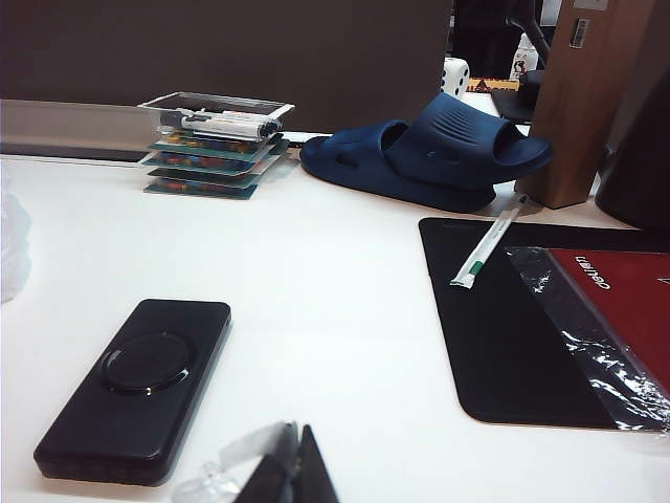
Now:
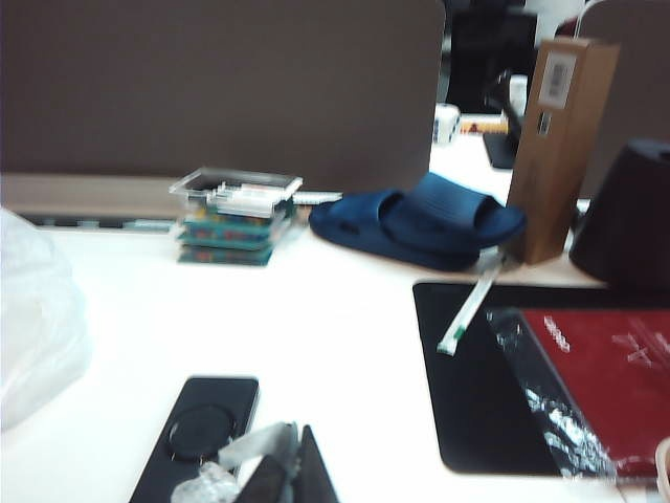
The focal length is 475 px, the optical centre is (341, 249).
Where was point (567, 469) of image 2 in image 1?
[623, 421]
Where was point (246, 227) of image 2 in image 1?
[227, 153]
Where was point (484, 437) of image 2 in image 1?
[513, 380]
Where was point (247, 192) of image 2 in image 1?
[230, 115]
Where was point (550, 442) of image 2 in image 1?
[597, 388]
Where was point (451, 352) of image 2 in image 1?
[468, 285]
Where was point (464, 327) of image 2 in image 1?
[481, 263]
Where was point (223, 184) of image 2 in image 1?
[202, 110]
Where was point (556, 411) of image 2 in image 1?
[602, 354]
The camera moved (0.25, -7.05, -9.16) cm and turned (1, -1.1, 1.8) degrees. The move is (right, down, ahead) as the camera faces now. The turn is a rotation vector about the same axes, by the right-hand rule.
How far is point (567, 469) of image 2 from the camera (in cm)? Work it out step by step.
Match in image 1: (623, 421)
Lens distortion: small
Corrected for the turn = (623, 421) rotated by (-1, 1.1, -1.8) degrees = (643, 423)
Parallax in x = 643 - 567 = 76 px
Pixels from centre = 643 - 341 = 302 px
Depth = (focal length × move right - pixels from centre × move ahead) / parallax = (475 × 0.25 - 302 × (-9.16)) / 76 = (118.75 - (-2766.32)) / 76 = 2885.07 / 76 = 38.0 cm
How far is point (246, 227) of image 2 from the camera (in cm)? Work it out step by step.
Match in image 1: (227, 153)
Lens distortion: small
Corrected for the turn = (227, 153) rotated by (-1, 1.1, -1.8) degrees = (234, 165)
Parallax in y = 165 - 227 = -62 px
Pixels from centre = 165 - 249 = -84 px
Depth = (focal length × move down - pixels from centre × move ahead) / parallax = (475 × (-7.05) - (-84) × (-9.16)) / (-62) = (-3348.75 - 769.44) / (-62) = -4118.19 / (-62) = 66.4 cm
